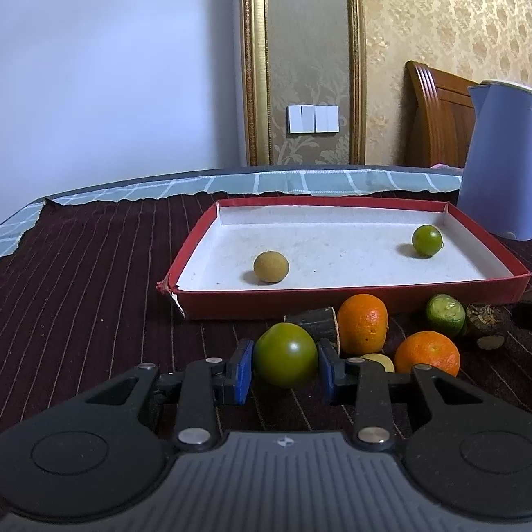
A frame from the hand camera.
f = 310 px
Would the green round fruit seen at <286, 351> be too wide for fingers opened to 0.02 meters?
Yes.

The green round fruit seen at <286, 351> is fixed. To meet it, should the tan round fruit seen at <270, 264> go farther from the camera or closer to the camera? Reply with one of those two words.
Closer.

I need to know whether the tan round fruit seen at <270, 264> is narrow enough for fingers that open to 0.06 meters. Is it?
Yes.

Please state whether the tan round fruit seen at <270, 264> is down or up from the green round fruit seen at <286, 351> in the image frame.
Up.

